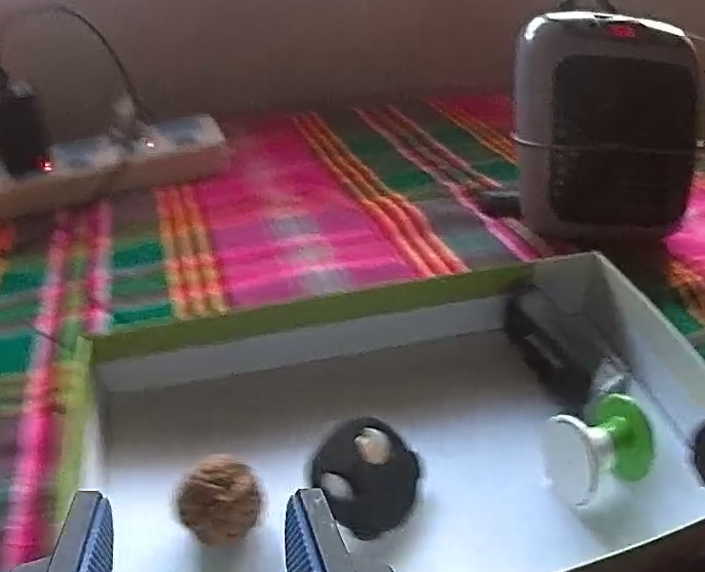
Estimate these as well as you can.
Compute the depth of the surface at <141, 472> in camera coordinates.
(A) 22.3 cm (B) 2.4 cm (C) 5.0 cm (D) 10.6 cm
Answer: (A) 22.3 cm
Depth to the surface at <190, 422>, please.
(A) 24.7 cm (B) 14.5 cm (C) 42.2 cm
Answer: (A) 24.7 cm
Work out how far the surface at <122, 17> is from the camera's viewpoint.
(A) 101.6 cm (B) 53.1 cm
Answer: (B) 53.1 cm
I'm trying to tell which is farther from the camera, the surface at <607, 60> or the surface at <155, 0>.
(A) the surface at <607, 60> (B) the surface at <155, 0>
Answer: (B) the surface at <155, 0>
